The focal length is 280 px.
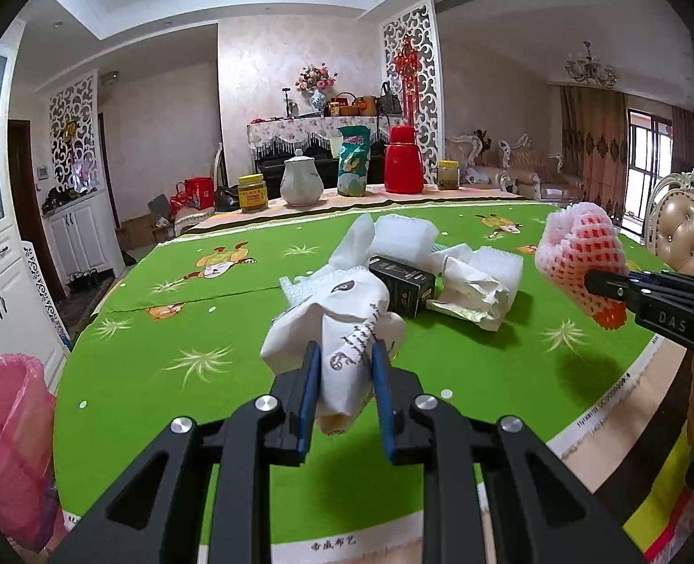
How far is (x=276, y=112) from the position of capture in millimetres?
2364

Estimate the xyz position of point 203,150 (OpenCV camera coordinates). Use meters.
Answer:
(-1.916, -1.754, 3.136)

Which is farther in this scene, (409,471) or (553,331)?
(553,331)

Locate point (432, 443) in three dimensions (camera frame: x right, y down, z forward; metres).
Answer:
(0.022, 0.041, 0.061)

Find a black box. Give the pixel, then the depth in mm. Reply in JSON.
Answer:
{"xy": [401, 286], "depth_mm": 294}

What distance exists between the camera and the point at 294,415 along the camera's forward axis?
0.244 feet

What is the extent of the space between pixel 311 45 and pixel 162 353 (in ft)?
10.518

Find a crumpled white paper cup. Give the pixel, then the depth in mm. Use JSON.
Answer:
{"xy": [334, 328], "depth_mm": 123}

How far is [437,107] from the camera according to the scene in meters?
2.113

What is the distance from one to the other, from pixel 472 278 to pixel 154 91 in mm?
4346

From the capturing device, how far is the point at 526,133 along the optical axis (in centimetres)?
360.1

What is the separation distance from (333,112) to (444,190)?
6.424ft

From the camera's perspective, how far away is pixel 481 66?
2.899 m

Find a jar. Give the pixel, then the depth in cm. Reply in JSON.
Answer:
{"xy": [253, 192], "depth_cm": 77.8}

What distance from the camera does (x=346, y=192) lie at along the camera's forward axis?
888mm

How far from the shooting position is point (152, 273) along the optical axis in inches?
17.46

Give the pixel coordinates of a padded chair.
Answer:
(687, 236)

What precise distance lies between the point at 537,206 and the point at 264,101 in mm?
2586

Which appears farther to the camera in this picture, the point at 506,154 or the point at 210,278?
the point at 506,154

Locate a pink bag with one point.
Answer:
(11, 438)

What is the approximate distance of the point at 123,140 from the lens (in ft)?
8.508

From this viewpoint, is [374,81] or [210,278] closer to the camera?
[210,278]
